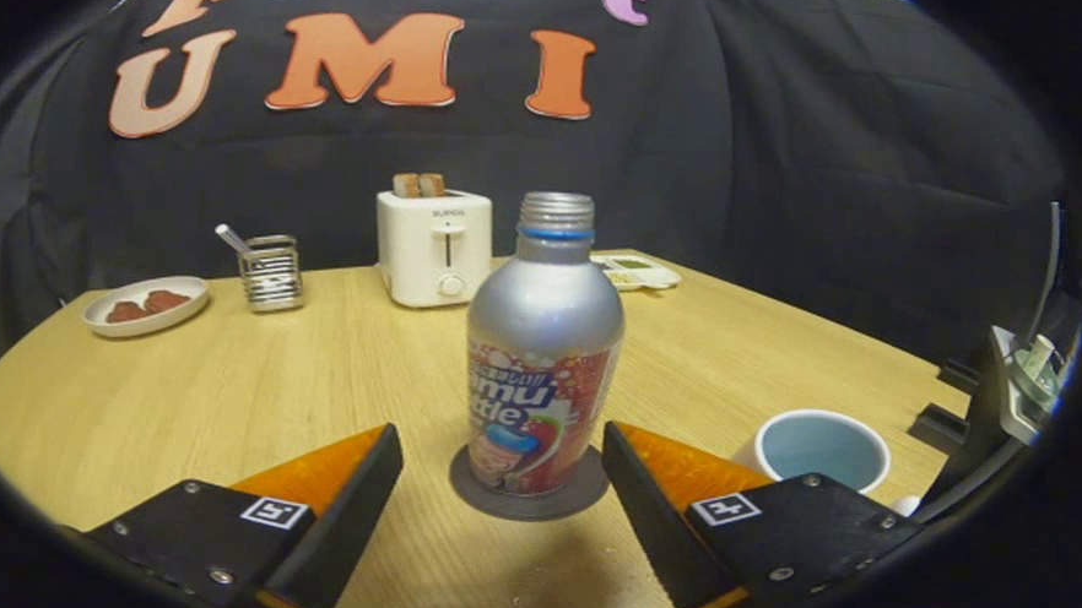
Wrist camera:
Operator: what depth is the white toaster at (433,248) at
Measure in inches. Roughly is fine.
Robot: It's roughly 16 inches from the lens.
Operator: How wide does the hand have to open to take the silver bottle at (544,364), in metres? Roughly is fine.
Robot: The silver bottle at (544,364): about 0.06 metres.
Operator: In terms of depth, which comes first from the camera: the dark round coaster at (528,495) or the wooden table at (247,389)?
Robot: The dark round coaster, by the look of it.
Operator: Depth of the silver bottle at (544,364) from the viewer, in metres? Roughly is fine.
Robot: That's 0.14 metres.
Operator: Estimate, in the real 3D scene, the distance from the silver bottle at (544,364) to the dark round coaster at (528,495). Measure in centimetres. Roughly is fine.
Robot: Around 9 centimetres.
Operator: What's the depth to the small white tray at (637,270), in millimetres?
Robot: Roughly 554 millimetres from the viewpoint.
